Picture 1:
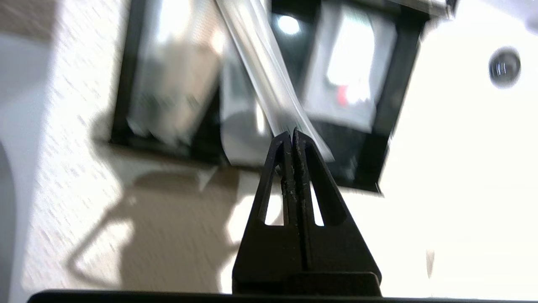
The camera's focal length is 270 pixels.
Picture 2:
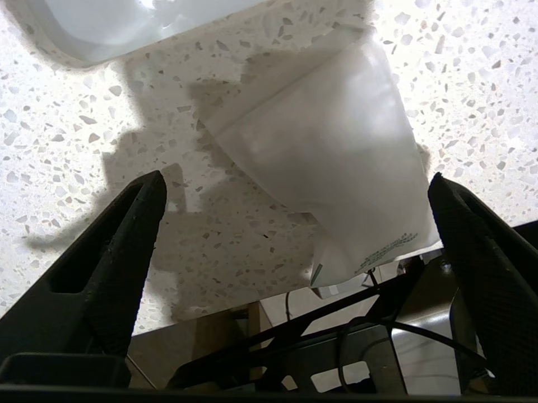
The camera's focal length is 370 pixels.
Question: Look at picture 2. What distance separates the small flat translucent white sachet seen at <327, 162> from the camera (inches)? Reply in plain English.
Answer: The camera is 5.0 inches from the small flat translucent white sachet seen at <327, 162>.

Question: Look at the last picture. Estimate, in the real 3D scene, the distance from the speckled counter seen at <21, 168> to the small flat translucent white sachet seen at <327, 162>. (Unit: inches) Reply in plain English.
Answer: Around 4.7 inches.

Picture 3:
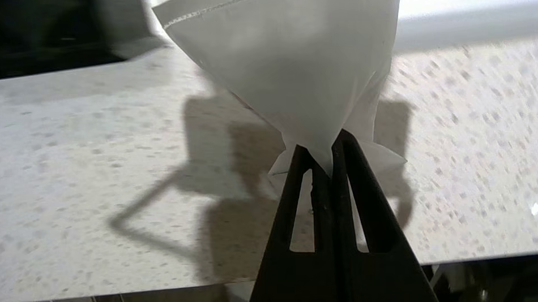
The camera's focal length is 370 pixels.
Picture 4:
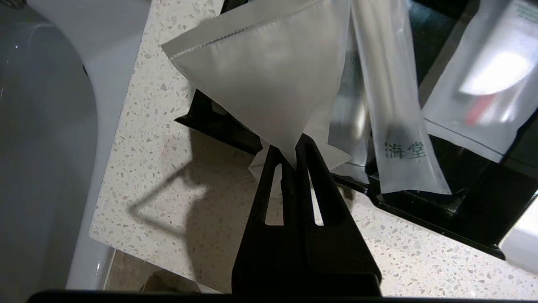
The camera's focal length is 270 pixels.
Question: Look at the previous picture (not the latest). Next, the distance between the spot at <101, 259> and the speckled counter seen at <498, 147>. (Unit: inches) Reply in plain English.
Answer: Estimated: 9.4 inches.

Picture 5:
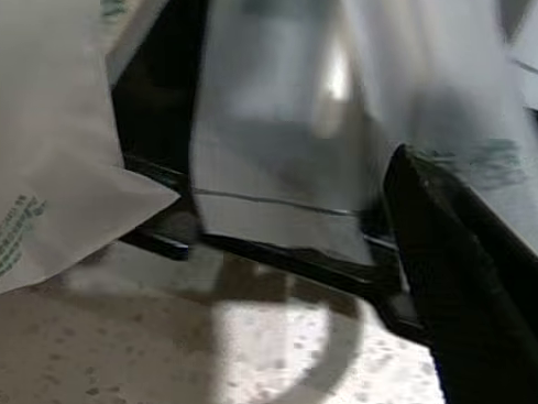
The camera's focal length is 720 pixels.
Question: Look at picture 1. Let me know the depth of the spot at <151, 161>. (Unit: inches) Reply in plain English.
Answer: Roughly 9.2 inches.

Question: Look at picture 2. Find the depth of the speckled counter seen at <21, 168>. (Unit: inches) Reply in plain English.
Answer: Roughly 5.6 inches.

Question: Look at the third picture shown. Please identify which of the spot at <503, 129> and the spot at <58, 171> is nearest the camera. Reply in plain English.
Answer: The spot at <503, 129> is nearer.

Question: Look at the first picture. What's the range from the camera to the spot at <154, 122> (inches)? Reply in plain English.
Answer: Roughly 7.9 inches from the viewpoint.

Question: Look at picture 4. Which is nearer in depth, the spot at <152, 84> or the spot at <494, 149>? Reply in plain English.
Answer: The spot at <494, 149>, it seems.

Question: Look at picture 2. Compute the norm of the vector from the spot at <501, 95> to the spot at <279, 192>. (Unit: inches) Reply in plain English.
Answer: The distance is about 3.7 inches.

